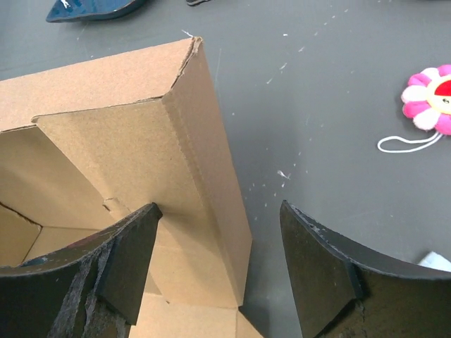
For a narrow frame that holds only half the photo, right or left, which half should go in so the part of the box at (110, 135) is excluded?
right
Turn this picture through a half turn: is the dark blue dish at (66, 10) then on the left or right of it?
right
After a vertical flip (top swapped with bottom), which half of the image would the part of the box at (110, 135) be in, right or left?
left
